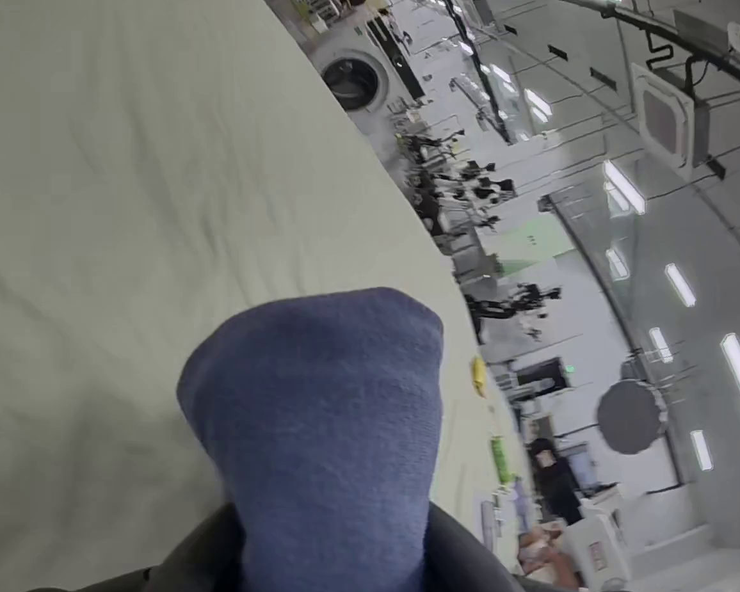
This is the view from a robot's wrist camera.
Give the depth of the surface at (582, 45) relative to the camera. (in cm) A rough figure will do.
631 cm

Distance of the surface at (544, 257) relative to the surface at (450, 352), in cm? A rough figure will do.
534 cm

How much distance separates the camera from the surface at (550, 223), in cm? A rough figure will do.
587 cm

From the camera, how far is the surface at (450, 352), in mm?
930 mm

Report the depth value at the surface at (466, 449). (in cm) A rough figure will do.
76 cm

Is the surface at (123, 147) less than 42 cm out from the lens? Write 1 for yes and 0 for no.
1

